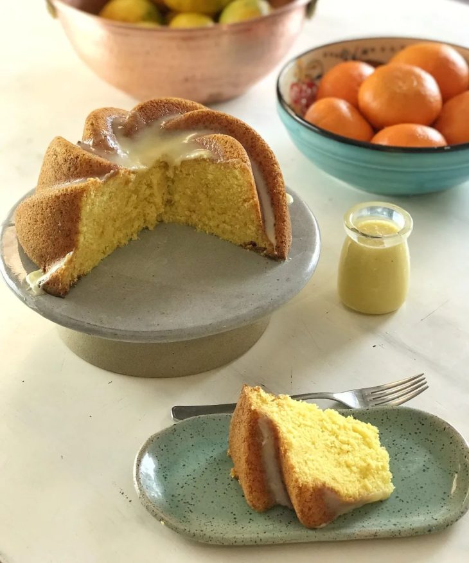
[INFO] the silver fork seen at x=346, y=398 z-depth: 75.4 cm
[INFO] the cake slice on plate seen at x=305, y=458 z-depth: 67.4 cm
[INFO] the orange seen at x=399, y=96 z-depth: 92.3 cm
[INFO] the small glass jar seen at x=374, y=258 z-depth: 82.0 cm
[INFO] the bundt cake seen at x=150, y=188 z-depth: 84.6 cm
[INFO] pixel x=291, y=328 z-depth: 82.8 cm
